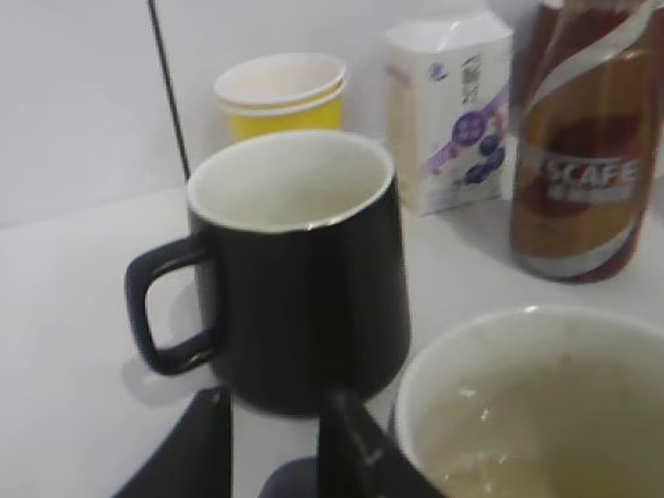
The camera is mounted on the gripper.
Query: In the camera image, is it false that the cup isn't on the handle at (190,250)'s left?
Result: no
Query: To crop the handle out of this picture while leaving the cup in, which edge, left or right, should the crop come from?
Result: left
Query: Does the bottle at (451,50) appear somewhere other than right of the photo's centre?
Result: no
